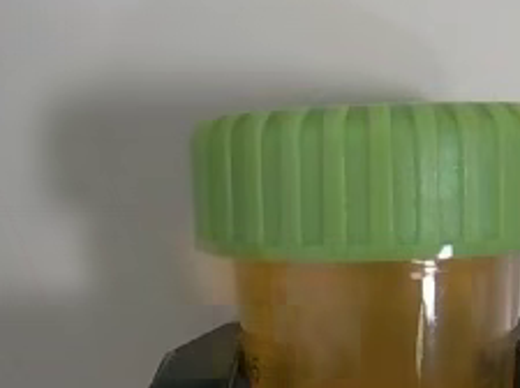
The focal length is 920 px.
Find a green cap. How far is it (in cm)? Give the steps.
Position in the image: (396, 181)
Edges: (375, 104), (379, 259)
Size in the image = sqrt((379 - 375)^2 + (259 - 104)^2) = 155 px
True size ≈ 1.3 cm
Distance from the camera = focal length * true size / size in the image = 920 * 1.3 / 155 = 7.7 cm
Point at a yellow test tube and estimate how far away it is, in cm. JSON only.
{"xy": [375, 227], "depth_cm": 7.6}
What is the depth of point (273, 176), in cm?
7.9
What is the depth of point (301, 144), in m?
0.077
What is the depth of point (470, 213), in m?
0.077
